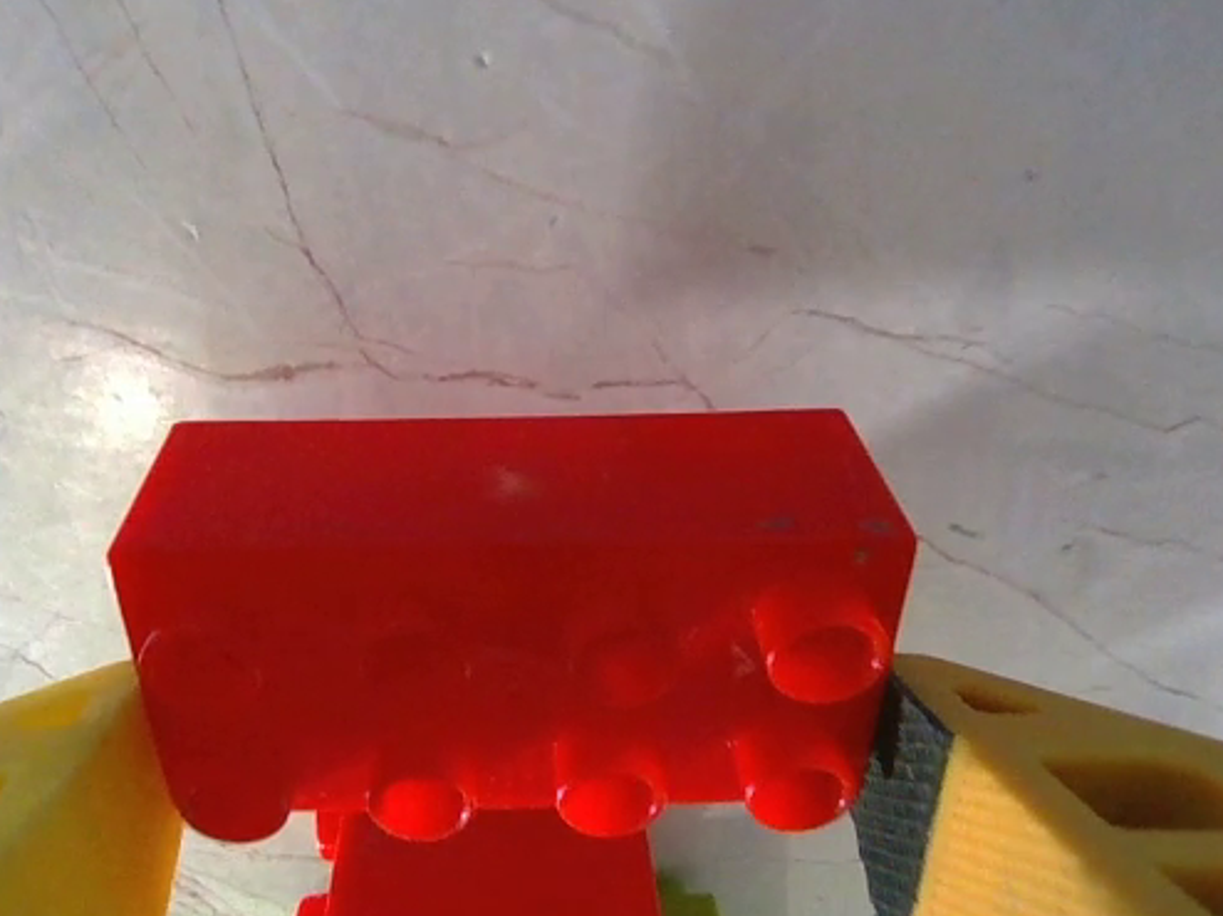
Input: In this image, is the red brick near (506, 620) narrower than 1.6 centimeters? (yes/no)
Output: no
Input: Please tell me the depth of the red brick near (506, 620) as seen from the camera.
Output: ~0.08 meters
